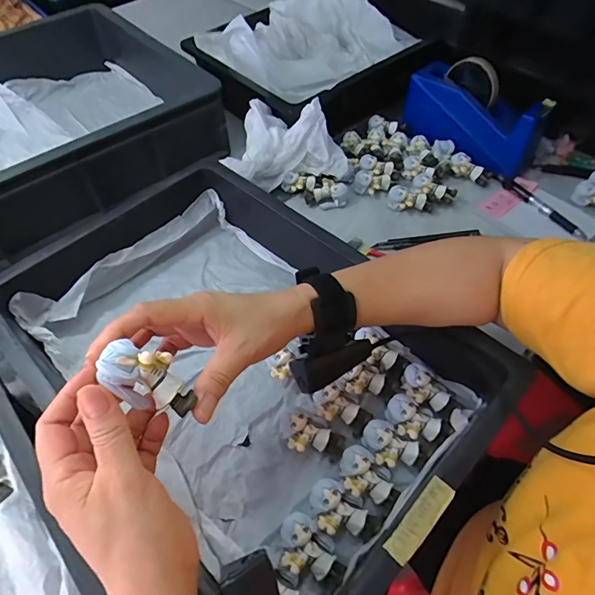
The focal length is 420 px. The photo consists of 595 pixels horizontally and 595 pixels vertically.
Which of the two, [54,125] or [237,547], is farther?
[54,125]

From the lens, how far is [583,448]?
286 mm

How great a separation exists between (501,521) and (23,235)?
2.040 feet

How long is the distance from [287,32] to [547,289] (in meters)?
0.678

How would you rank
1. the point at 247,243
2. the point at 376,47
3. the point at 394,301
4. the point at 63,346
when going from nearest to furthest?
the point at 394,301
the point at 63,346
the point at 247,243
the point at 376,47

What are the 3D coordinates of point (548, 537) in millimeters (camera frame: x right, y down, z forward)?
(165, 157, 279)

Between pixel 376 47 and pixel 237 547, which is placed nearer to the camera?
pixel 237 547

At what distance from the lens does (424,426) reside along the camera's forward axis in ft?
1.311

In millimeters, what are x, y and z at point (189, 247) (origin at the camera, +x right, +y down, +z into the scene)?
(-149, -69, 586)

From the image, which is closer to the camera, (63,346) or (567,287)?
(567,287)

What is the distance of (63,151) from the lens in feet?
1.705

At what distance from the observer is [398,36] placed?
29.02 inches

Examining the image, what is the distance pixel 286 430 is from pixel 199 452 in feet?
0.285

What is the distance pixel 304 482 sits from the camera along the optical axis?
0.391m

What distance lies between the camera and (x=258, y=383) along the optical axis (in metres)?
0.455

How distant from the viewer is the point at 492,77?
1.774 ft

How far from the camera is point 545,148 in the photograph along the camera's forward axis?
0.609 m

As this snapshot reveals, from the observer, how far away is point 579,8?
62.5 cm

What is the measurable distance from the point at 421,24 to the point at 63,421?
85.7 cm

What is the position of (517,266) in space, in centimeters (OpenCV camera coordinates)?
(17.5, -2.5, 33.7)

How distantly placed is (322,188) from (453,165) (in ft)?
0.623

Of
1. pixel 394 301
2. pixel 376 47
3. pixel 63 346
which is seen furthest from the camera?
pixel 376 47

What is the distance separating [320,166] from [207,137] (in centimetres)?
19.2
